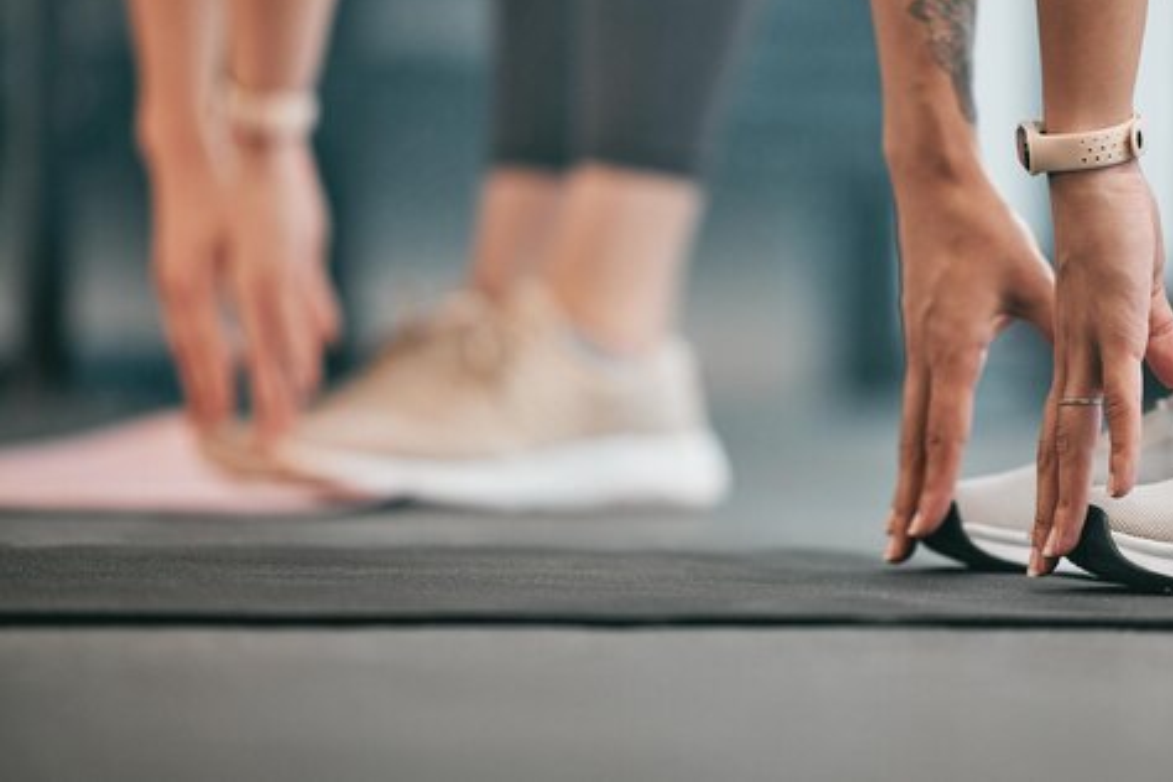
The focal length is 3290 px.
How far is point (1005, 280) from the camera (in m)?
1.361
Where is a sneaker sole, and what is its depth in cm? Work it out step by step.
Pixel: (543, 476)
Edge pixels: (290, 466), (731, 471)
Size in the image = √((731 - 290)² + (471 - 466)²) = 441 px
Real size ≈ 25.6 cm
Depth = focal length · real size / size in the image = 3290 · 25.6 / 441 = 191.0 cm
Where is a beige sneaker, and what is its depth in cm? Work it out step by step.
Pixel: (518, 419)
Edge pixels: (310, 414), (706, 424)
Size in the image = √((706 - 310)² + (424 - 414)²) = 396 px
Real size ≈ 23.0 cm
Depth = focal length · real size / size in the image = 3290 · 23.0 / 396 = 191.1 cm
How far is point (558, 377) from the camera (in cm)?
191.1
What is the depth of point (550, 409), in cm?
190.5
